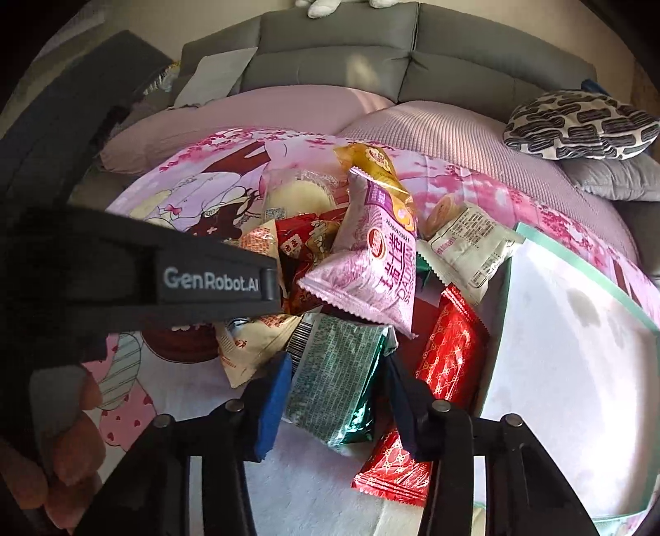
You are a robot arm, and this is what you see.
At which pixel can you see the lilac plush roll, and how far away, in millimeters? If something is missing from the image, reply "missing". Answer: missing
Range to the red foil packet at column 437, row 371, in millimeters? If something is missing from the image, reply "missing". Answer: Roughly 117 mm.
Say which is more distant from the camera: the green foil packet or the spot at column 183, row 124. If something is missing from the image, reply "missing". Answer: The spot at column 183, row 124, I'd say.
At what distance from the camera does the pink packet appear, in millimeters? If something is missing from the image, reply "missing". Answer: Depth: 115 mm.
